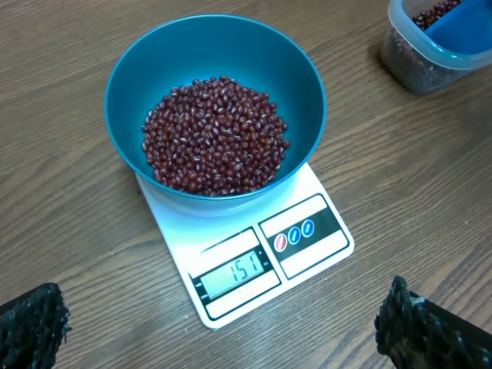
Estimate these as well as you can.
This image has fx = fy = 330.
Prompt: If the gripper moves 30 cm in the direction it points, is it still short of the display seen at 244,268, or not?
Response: no

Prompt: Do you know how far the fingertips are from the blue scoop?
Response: 40.2 cm

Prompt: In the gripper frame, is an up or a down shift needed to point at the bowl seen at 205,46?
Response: up

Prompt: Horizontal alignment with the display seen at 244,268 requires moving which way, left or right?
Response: right

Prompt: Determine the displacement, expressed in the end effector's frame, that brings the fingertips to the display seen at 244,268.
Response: right: 1.4 cm, then down: 11.8 cm, then forward: 15.6 cm

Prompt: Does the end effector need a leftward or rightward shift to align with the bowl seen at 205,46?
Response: left

